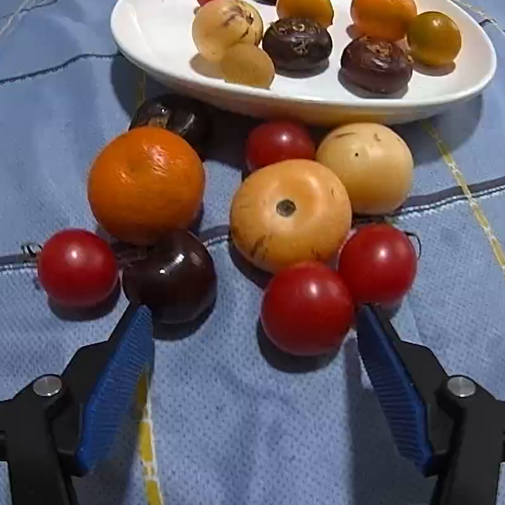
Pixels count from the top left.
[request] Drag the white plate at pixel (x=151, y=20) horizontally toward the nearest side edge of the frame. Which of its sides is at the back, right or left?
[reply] right
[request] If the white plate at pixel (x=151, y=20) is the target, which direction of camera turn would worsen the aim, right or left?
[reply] right
